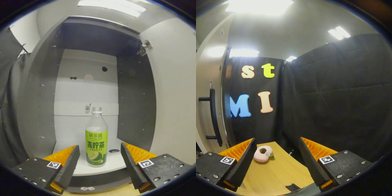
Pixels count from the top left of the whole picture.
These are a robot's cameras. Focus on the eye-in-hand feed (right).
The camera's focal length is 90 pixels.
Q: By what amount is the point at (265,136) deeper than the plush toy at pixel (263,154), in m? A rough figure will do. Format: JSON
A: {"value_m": 0.38}
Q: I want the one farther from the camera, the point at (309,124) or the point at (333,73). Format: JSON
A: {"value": "point at (309,124)"}
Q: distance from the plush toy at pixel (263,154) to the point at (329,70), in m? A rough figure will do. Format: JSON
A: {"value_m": 1.02}
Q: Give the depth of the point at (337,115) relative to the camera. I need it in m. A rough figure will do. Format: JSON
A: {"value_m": 0.65}
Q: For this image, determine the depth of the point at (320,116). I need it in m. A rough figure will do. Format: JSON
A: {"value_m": 0.78}
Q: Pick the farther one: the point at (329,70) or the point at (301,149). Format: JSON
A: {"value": "point at (329,70)"}
